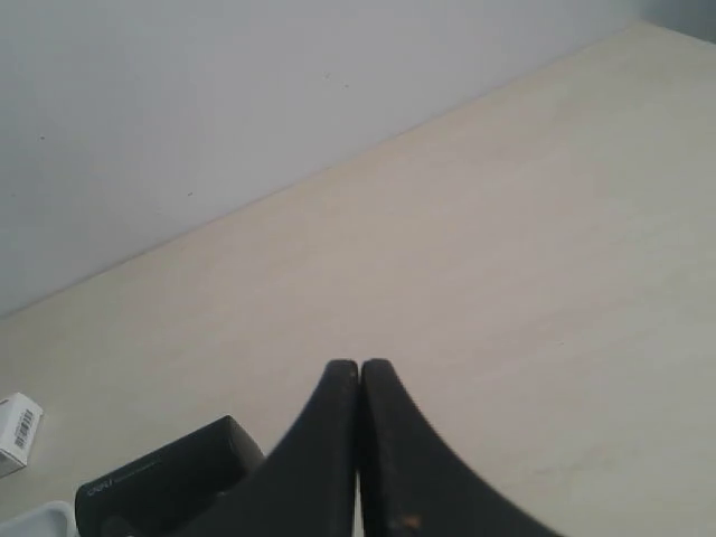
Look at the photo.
Looking through the camera, pixel (191, 271) is about 58 centimeters away.
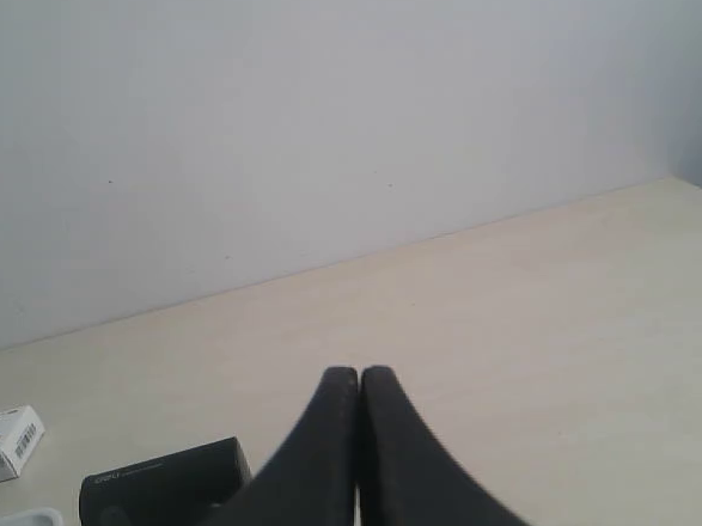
Looking through the camera, pixel (315, 97) is about 62 centimeters away.
